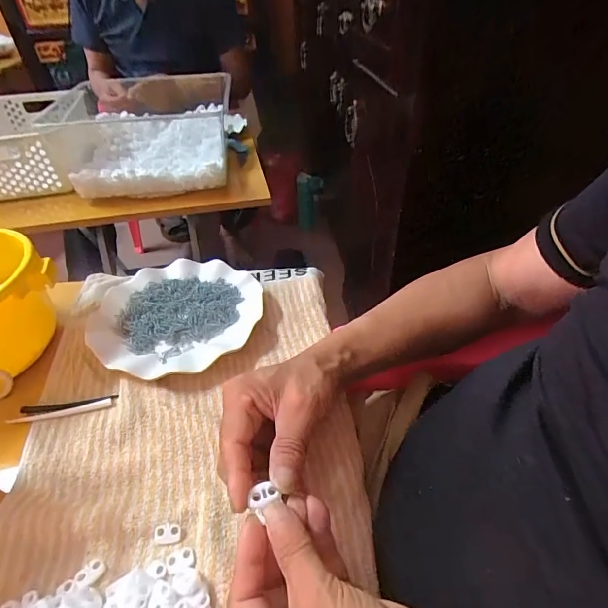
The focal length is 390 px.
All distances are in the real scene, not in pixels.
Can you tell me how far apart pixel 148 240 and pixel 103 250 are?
493mm

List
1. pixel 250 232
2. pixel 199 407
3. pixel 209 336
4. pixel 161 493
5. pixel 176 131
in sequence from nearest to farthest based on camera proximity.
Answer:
1. pixel 161 493
2. pixel 199 407
3. pixel 209 336
4. pixel 176 131
5. pixel 250 232

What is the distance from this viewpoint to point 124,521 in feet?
0.951

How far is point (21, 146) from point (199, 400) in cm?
57.9

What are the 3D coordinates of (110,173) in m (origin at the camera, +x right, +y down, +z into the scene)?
(-0.323, -0.218, 0.657)

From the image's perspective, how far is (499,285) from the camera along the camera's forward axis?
1.291 feet

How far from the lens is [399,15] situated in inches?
24.45

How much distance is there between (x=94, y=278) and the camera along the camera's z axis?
0.518m

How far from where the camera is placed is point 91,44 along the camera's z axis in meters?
1.117

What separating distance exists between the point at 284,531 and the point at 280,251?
1304 millimetres

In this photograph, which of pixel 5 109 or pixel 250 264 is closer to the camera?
pixel 5 109

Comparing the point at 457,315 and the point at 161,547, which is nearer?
the point at 161,547

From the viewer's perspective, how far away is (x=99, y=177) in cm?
66.0

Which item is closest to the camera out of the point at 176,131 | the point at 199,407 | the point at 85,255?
the point at 199,407

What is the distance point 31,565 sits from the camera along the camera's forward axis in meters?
0.273

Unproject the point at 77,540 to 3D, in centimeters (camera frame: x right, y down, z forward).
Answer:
(-16.5, 17.2, 28.6)

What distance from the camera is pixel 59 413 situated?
1.200 feet

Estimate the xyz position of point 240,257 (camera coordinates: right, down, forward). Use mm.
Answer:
(-231, -168, 1422)

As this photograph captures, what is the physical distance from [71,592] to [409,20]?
0.822m

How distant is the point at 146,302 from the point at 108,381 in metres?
0.107

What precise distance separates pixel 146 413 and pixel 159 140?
627mm

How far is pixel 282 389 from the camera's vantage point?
290 millimetres
